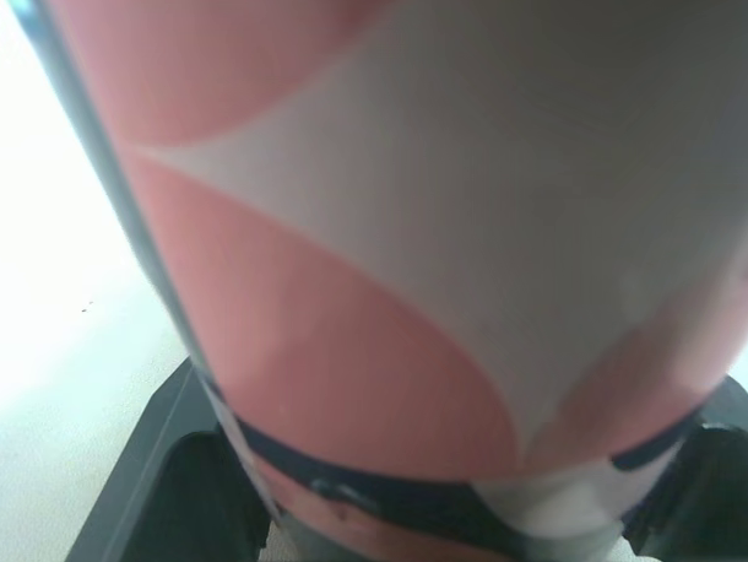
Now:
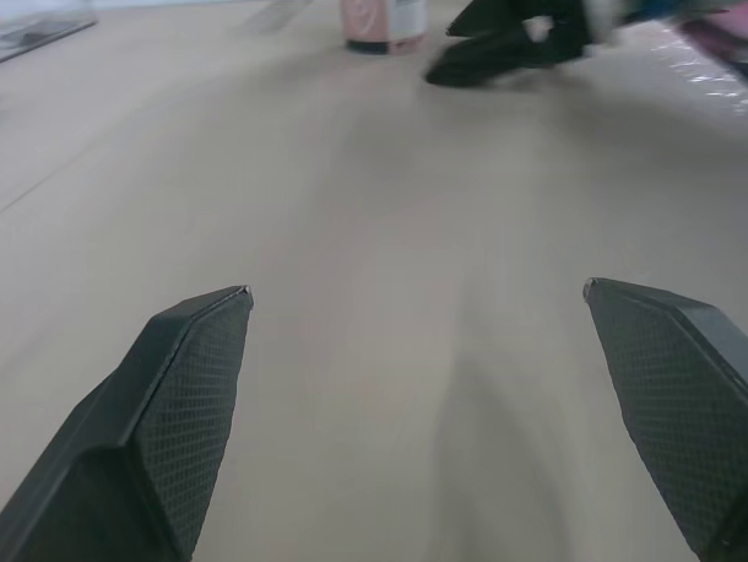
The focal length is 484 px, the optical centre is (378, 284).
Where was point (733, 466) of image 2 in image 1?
on the gripper
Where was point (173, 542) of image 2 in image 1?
on the gripper
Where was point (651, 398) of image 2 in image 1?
on the gripper
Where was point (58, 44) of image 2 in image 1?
out of view
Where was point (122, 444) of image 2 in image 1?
on the gripper
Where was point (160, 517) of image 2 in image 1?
on the gripper
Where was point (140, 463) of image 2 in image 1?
on the gripper
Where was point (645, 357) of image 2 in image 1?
on the gripper
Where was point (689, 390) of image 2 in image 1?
on the gripper
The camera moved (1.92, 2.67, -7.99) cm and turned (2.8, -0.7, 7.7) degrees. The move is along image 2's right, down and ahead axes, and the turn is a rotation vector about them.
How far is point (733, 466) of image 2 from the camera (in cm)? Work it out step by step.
In image 1: it moves with the camera, so can't triangulate
Depth by eye ≈ 6.0 cm
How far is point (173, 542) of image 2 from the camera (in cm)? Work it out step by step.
In image 1: it moves with the camera, so can't triangulate
Depth by eye ≈ 6.5 cm
